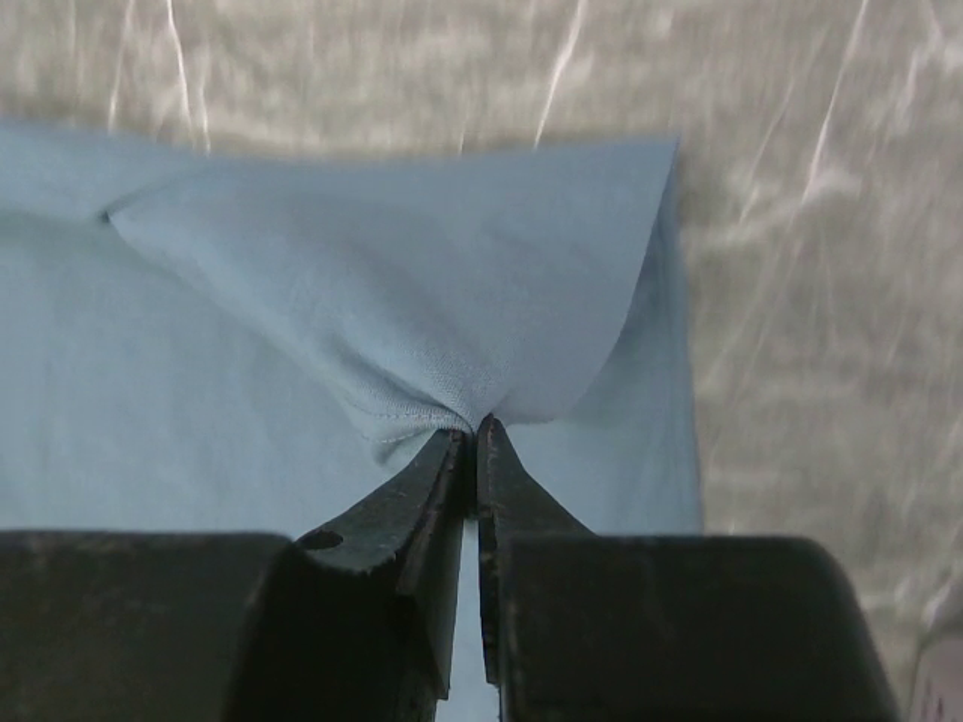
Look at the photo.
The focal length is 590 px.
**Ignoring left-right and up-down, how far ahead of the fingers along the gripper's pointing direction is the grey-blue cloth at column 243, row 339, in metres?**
0.107 m.

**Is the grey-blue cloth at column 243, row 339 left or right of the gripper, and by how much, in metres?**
Left: 0.116 m.

